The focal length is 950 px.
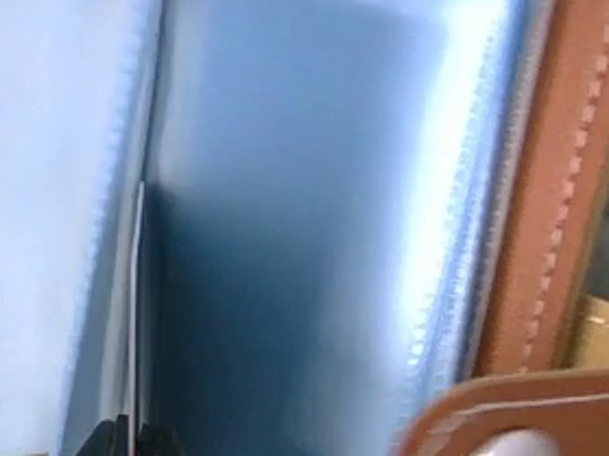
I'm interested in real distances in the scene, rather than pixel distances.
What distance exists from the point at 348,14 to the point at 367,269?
0.034 metres

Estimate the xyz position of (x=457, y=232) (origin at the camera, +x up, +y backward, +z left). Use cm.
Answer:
(-0.1, -12.0, -1.8)

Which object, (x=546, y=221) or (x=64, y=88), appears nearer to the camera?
(x=546, y=221)

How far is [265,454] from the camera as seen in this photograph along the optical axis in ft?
0.467

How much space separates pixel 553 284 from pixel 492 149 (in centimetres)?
1.8

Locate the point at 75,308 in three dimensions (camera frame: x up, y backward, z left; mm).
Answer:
(-14, -164, 41)

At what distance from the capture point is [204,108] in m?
0.150

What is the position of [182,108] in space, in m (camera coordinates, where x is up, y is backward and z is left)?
(0.019, -0.154, 0.020)

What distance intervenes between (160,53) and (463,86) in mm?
58

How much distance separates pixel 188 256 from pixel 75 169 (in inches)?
0.95

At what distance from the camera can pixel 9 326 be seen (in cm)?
15.9

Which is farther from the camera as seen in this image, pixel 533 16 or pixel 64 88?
pixel 64 88

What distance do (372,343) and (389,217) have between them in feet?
0.056

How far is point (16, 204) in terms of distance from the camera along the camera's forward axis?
0.154 meters

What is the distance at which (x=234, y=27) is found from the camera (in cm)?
14.4

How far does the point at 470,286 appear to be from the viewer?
0.121m

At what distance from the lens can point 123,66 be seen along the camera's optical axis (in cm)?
15.5

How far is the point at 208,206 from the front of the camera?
15.1 cm

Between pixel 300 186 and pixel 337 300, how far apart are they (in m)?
0.017

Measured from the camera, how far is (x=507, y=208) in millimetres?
120
